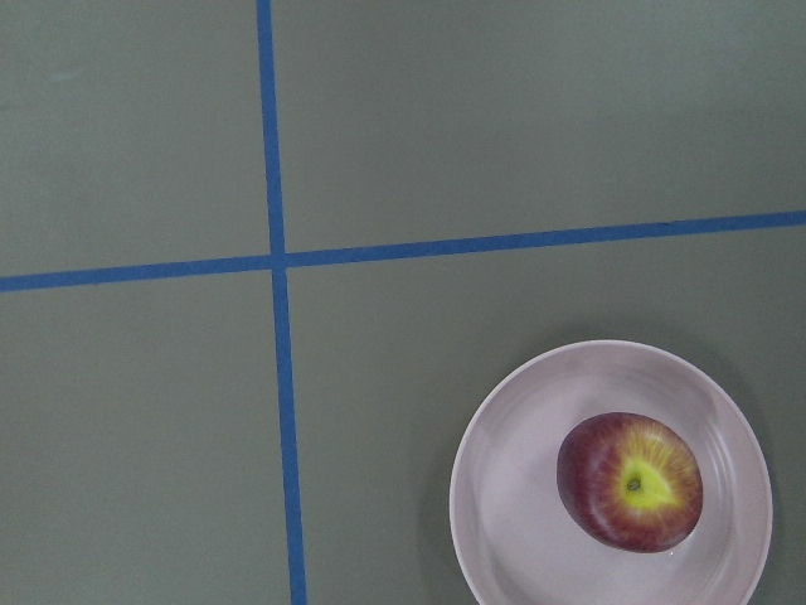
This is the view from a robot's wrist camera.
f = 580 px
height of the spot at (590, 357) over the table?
0.018 m
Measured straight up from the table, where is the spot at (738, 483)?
0.015 m
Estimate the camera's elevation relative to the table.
0.396 m
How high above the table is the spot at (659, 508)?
0.076 m
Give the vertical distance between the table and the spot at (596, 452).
0.067 m
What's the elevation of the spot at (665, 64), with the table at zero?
0.000 m
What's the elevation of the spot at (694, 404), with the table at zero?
0.015 m
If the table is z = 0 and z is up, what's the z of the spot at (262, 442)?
0.000 m
